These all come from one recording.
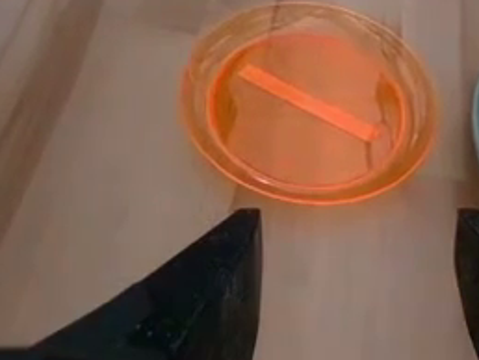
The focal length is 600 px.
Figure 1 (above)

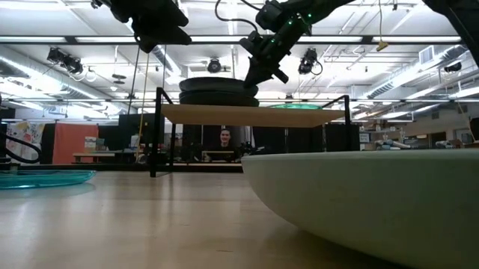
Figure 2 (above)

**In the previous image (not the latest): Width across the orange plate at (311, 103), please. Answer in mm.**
166 mm

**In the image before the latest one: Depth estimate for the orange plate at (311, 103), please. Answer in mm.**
390 mm

